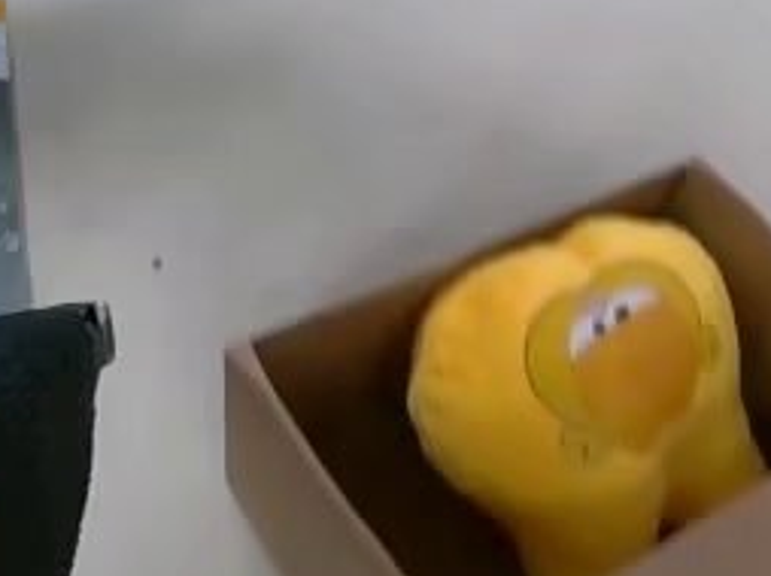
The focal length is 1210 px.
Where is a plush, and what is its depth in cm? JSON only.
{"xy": [575, 368], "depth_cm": 26.6}
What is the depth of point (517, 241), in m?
0.30
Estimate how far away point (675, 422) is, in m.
0.27
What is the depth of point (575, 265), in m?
0.29
